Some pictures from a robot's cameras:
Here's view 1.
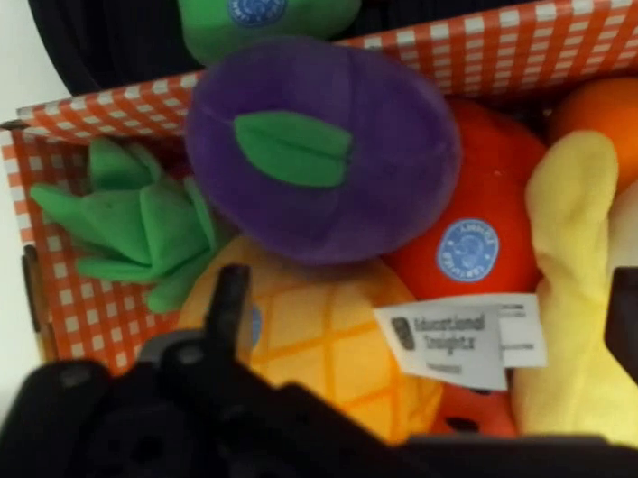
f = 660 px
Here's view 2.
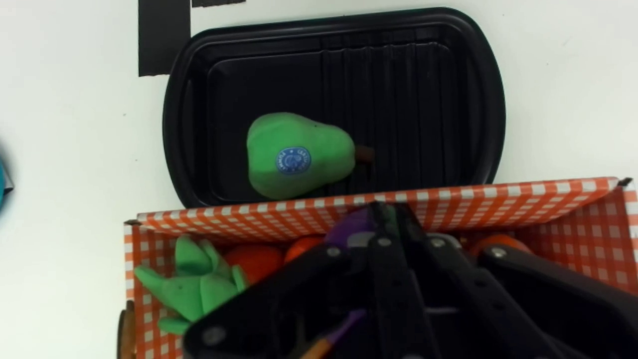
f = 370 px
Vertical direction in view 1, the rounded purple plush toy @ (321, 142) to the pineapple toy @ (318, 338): down.
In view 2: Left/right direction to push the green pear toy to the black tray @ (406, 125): right.
